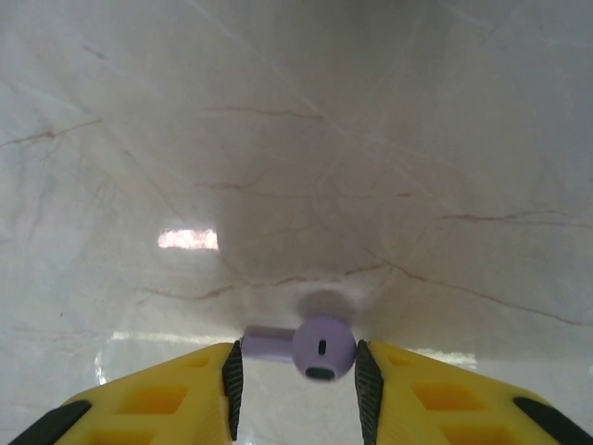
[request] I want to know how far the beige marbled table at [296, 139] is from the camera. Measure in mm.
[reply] 73 mm
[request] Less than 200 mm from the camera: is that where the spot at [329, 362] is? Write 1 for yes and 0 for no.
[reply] 1
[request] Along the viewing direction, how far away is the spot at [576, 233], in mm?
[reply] 73 mm
